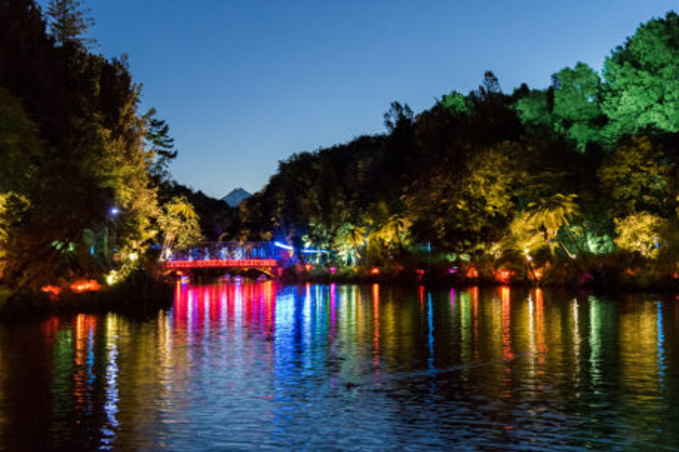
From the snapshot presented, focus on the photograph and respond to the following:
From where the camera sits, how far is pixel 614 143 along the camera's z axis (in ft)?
255

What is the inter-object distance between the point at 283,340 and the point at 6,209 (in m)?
20.5

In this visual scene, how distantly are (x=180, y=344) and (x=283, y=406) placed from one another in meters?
14.8

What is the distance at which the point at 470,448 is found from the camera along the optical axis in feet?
54.3

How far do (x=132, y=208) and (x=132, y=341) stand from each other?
26.9 meters

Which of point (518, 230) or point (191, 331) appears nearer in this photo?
point (191, 331)

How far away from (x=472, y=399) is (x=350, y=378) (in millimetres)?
4681

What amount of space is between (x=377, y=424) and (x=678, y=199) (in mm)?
52228

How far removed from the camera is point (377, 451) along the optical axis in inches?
645

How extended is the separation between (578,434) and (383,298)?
51.0 meters

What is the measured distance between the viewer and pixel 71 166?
52733 mm

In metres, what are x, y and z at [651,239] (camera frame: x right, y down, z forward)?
(24.91, 1.06, 67.40)

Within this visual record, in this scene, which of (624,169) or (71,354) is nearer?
(71,354)

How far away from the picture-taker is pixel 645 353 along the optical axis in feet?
97.7

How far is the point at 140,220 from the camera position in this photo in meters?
62.0

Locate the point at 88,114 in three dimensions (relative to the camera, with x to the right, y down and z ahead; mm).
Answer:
(-18172, -8037, 60341)

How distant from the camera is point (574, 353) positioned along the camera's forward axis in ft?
99.0

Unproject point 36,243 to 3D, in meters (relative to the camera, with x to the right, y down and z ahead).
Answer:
(-17.40, 1.02, 48.09)

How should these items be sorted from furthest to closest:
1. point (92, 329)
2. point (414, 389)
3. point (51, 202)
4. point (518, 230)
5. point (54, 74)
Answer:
point (518, 230) → point (54, 74) → point (51, 202) → point (92, 329) → point (414, 389)

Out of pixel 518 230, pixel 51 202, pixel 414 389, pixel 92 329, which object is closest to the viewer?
pixel 414 389

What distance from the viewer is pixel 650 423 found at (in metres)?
18.5

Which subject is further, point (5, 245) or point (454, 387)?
point (5, 245)

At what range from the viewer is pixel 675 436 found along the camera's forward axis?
56.7ft
